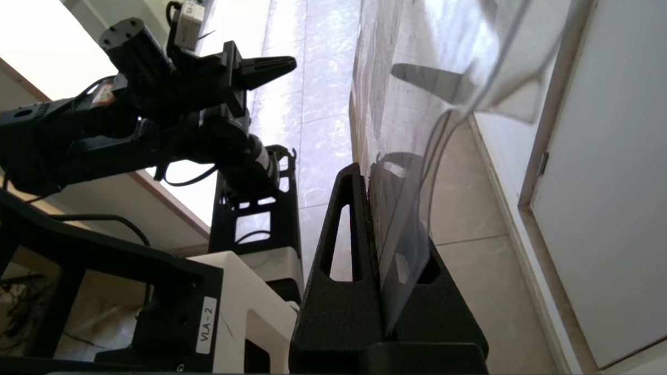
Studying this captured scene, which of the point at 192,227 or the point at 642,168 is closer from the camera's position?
the point at 642,168

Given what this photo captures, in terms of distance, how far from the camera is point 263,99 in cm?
224.7

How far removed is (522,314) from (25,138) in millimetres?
1379

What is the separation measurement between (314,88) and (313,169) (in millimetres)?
616

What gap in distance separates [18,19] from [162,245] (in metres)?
0.929

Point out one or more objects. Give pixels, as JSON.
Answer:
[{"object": "sleeve", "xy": [411, 97]}]

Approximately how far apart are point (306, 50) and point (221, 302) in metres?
2.332

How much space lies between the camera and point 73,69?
3.342 feet

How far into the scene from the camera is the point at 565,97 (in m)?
0.821

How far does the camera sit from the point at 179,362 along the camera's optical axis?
9.88 inches

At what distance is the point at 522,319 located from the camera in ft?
3.932

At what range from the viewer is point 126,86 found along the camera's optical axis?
460 millimetres

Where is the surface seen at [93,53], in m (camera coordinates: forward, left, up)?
(1.104, 0.738, 0.412)

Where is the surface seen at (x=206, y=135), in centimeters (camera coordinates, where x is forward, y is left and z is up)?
(51.2, 18.0, 7.4)

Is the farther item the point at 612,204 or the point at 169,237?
the point at 169,237

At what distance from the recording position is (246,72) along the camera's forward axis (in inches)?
18.36

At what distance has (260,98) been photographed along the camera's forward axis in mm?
2255

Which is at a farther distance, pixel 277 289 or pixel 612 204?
pixel 612 204
